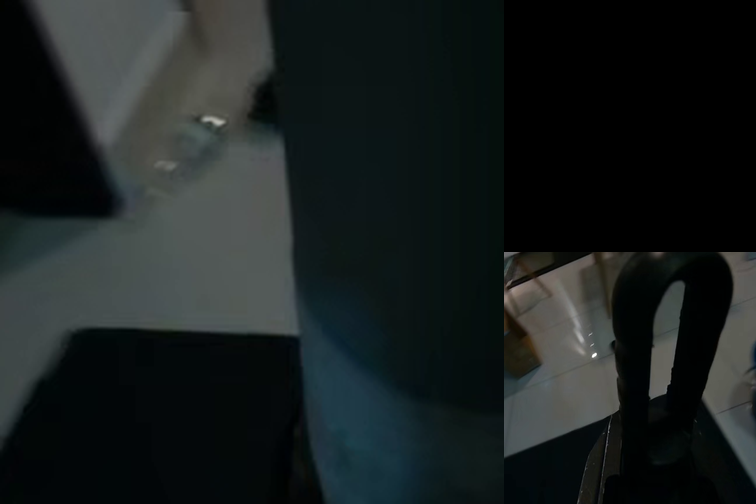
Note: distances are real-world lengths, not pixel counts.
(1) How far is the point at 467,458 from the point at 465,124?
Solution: 0.020 m
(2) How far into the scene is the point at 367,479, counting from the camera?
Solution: 0.060 m
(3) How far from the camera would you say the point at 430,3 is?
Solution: 0.053 m
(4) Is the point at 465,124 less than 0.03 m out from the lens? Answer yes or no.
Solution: no
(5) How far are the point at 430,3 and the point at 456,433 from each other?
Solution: 0.025 m
